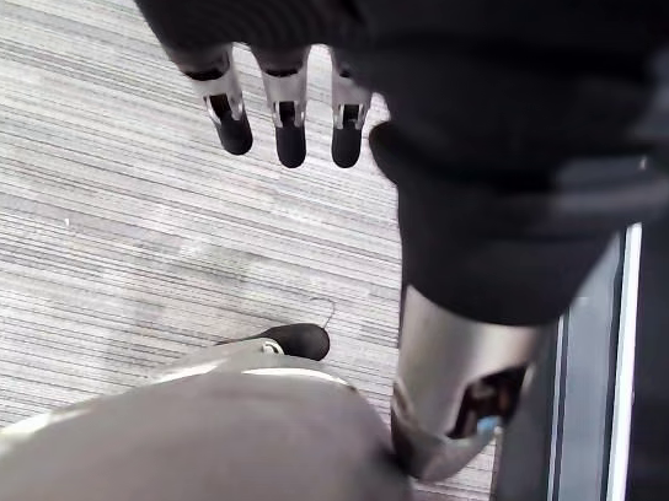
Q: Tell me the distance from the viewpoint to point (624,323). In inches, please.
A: Roughly 21.2 inches.
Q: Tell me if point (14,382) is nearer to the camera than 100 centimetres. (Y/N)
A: Y.
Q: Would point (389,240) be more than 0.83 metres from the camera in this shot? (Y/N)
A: N.
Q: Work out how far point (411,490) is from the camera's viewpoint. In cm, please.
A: Approximately 11.4 centimetres.
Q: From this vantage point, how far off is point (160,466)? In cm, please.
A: Approximately 10.8 centimetres.
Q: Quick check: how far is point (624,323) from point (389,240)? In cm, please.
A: Somewhere around 35.7 centimetres.
